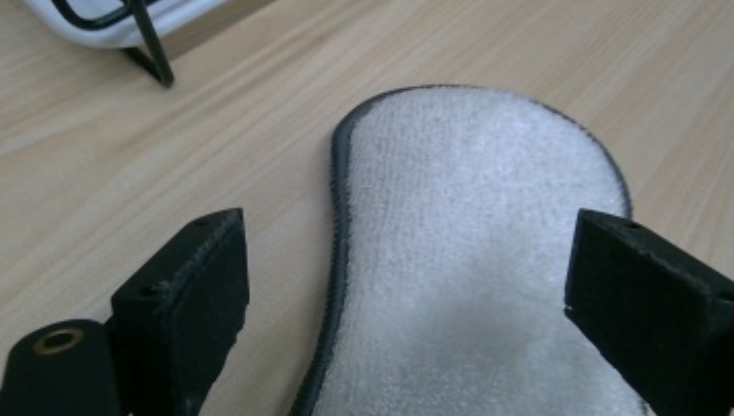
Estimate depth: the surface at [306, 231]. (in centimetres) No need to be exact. 14
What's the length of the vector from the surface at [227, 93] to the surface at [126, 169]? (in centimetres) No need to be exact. 4
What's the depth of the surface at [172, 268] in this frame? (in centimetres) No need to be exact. 7
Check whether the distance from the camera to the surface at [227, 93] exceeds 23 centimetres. No
